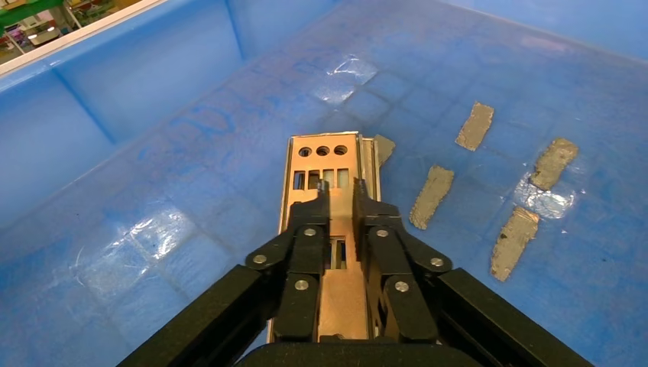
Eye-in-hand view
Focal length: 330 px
Estimate the camera's range to point (165, 304). [cm] A rough figure will do.
Answer:
17 centimeters
Which is nearer in depth, point (610, 238) or point (25, 138)?
Answer:
point (610, 238)
the depth at point (500, 327) in cm? A rough figure will do.
Answer:
8 centimeters
What is the depth separation between point (130, 284) and point (118, 33), the farther of the two in cm? A rough figure will do.
Answer:
4 centimeters
Camera-to-point (597, 246) range in cm? A rough figure will do.
Answer:
17 centimeters
Not the pixel distance, the real one: how far is point (165, 304) from point (597, 246) in cm? A rough figure will do.
Answer:
23 centimeters
